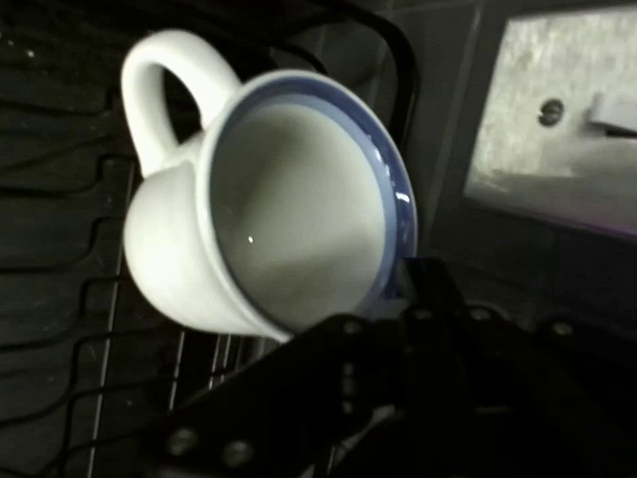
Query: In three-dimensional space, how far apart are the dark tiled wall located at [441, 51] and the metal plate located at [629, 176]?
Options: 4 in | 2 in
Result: 4 in
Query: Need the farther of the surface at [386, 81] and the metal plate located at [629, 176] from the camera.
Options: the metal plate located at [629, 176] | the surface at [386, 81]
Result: the surface at [386, 81]
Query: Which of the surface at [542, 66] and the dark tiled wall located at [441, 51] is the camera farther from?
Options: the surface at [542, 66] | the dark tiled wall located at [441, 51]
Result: the dark tiled wall located at [441, 51]
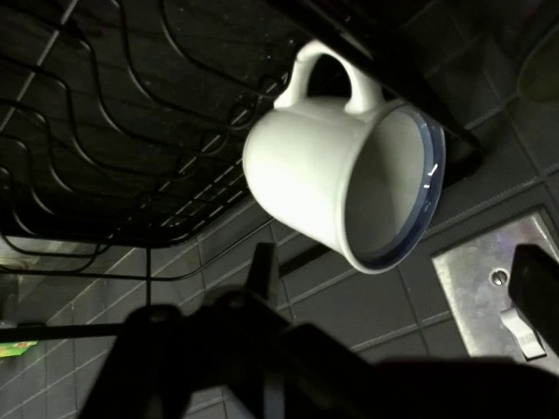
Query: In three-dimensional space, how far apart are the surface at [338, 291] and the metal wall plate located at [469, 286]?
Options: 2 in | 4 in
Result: 4 in
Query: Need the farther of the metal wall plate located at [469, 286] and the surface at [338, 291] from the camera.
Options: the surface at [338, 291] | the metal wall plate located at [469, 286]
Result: the surface at [338, 291]
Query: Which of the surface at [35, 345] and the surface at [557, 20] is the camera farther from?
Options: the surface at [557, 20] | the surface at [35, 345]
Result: the surface at [35, 345]
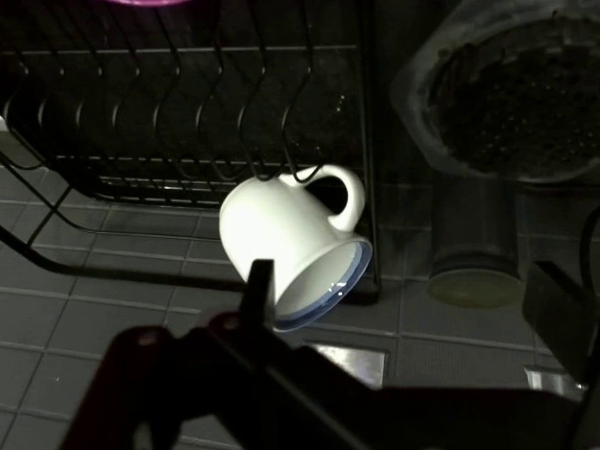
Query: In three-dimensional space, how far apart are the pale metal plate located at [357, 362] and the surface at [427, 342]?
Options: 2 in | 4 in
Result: 2 in
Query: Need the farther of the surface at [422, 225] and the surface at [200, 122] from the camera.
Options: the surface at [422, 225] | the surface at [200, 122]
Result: the surface at [422, 225]
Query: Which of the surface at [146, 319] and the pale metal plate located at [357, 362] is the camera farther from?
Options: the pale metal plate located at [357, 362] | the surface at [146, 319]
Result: the surface at [146, 319]
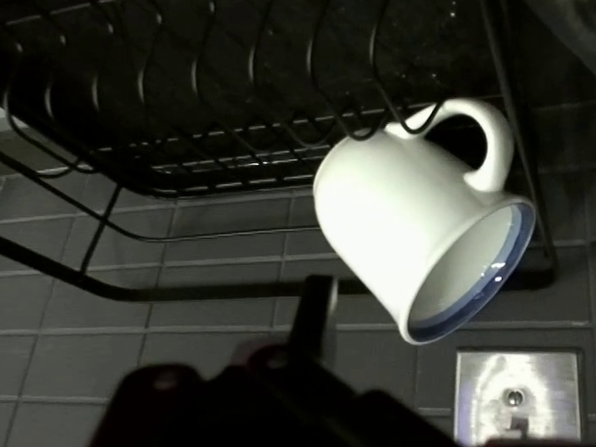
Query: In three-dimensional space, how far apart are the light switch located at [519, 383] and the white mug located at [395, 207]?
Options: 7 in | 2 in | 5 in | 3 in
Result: 5 in
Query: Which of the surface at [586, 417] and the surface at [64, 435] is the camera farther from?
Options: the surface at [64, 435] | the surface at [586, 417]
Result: the surface at [64, 435]
